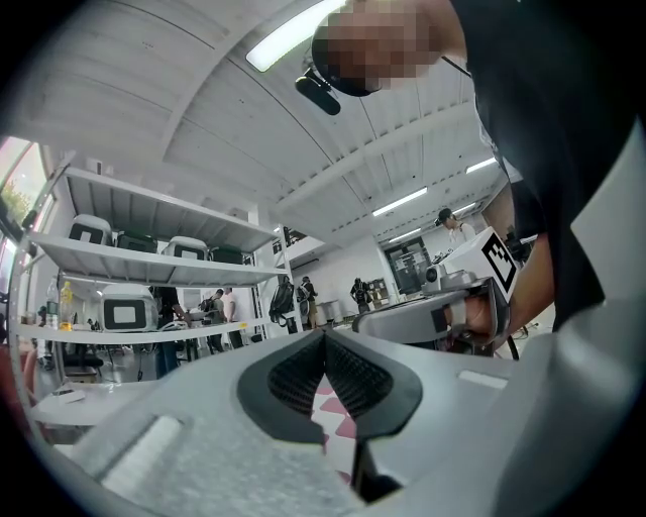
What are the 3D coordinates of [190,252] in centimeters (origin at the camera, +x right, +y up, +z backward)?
(-94.0, 4.0, -88.4)

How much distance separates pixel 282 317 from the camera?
4.174 ft

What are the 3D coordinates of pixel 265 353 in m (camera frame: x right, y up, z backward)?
(-0.029, -0.050, -0.069)

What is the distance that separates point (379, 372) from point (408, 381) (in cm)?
1.5

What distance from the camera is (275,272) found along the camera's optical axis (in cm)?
137.8

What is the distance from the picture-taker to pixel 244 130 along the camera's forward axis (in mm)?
1339

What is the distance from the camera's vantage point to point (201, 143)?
1256 mm

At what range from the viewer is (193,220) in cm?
96.0

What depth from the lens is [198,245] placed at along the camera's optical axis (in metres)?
0.94

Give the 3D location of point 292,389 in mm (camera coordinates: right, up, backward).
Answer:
(-16, -71, -67)

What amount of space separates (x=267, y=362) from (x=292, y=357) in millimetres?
14

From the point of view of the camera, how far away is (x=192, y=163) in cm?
139.0

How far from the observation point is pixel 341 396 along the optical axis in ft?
0.27

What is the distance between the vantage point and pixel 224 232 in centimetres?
124.7
